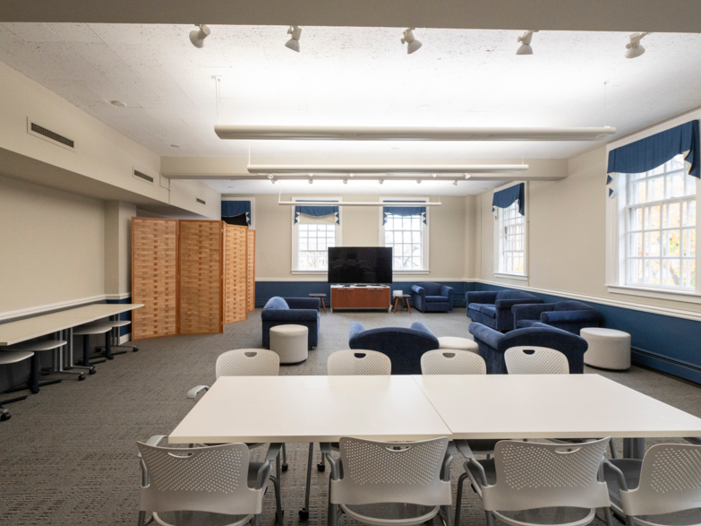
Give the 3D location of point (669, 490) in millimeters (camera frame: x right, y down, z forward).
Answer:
(1291, 920, 1563)

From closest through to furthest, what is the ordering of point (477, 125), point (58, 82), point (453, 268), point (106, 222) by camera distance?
point (58, 82) → point (477, 125) → point (106, 222) → point (453, 268)

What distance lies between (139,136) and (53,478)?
4283mm

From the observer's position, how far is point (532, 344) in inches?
144

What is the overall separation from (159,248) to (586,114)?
22.1 ft

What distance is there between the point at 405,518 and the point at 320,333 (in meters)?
5.45

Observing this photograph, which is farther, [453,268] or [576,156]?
[453,268]

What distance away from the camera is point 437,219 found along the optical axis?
10.6 metres

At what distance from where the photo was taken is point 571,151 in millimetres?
6059

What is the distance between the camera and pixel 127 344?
6040mm

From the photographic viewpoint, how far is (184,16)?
79.5 inches

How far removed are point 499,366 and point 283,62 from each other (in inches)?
143

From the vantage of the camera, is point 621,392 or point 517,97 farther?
point 517,97

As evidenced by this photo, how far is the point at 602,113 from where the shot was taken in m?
4.47

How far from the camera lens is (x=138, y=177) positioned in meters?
5.38

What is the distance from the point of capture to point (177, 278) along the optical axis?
678 centimetres

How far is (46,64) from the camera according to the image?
3.17m

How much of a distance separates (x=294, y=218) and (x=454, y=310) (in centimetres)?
496

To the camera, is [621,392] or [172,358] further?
[172,358]

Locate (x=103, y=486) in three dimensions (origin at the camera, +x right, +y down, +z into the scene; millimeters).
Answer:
(-1601, 1439, 2402)

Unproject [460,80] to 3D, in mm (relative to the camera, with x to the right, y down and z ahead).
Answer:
(1066, -1780, 3602)

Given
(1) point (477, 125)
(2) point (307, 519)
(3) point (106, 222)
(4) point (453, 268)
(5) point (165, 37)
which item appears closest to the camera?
(2) point (307, 519)

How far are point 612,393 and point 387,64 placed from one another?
2.98 meters
